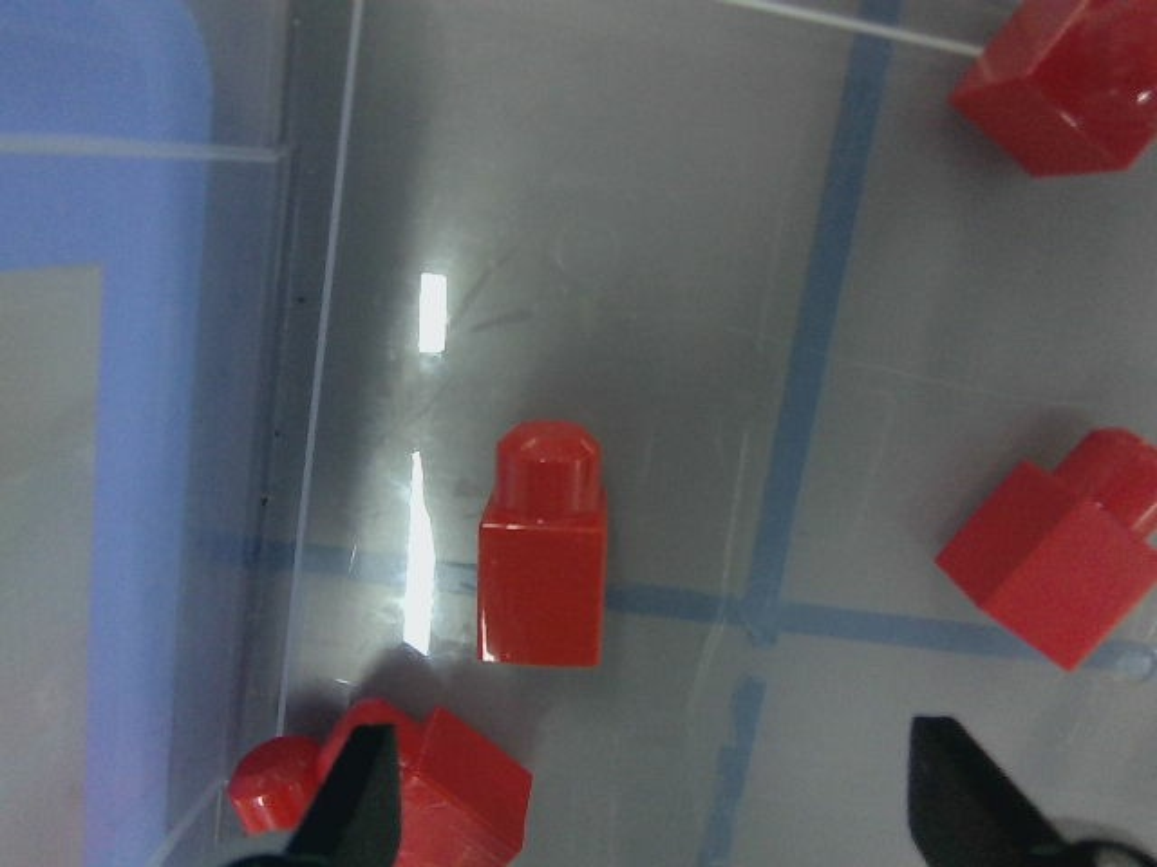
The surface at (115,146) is 6.1 centimetres above the table.
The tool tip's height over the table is 8.5 centimetres.
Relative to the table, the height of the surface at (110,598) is 6.2 centimetres.
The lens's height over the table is 22.2 centimetres.
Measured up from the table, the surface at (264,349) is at 0.0 centimetres.
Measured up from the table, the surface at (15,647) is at 9.2 centimetres.
